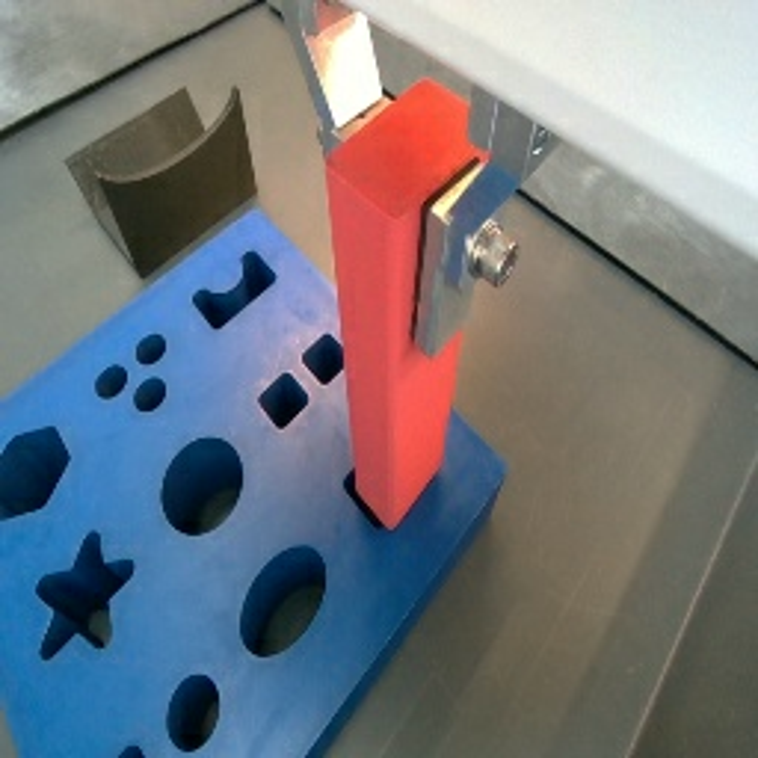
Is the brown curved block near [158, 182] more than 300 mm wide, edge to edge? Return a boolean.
False

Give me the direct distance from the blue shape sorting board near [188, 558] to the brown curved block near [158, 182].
229 mm.

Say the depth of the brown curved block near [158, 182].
351 mm.

